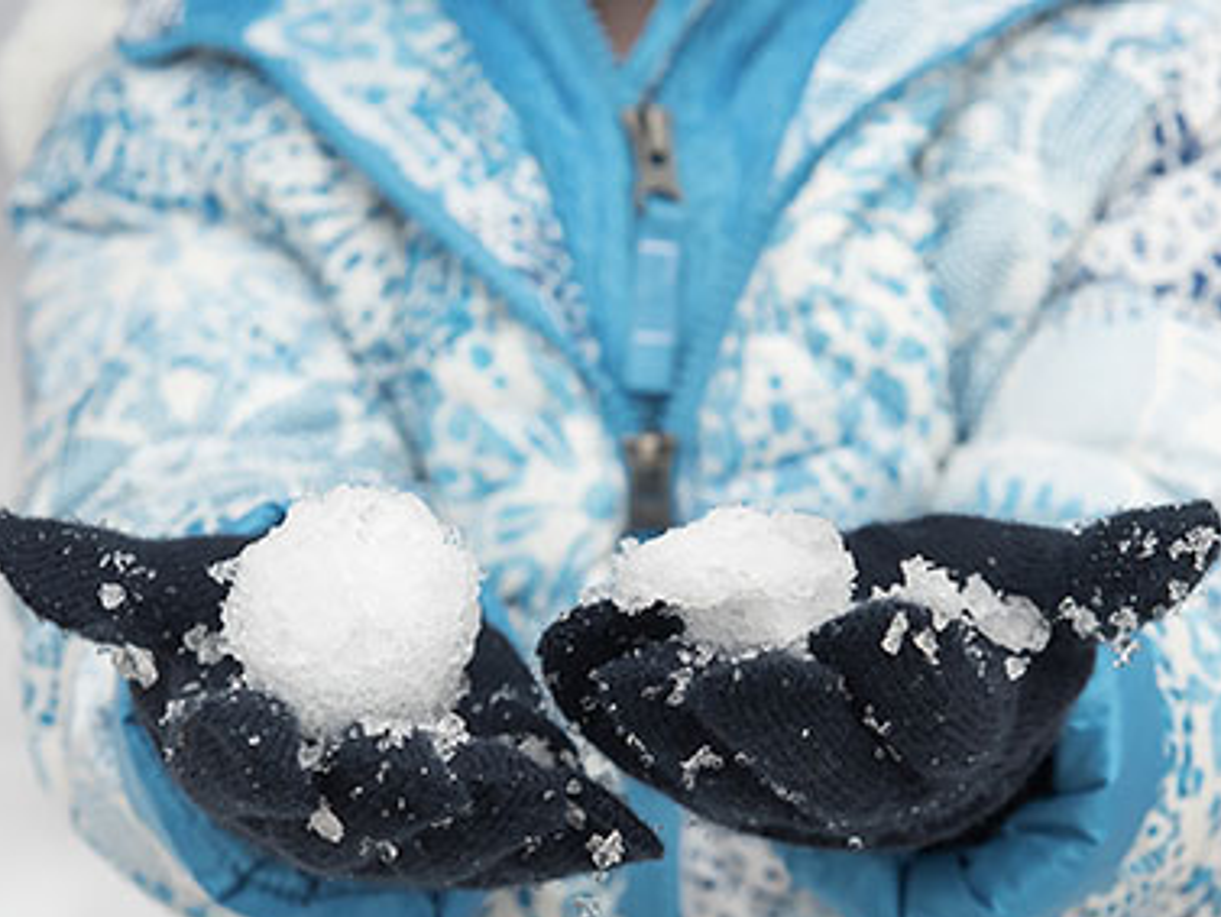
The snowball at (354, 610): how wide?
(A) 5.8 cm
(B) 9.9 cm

A

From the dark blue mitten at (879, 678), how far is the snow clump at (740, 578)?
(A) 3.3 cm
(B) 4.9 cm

B

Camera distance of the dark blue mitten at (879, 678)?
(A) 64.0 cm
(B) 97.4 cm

B

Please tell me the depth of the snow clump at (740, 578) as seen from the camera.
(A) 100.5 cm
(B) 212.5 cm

A

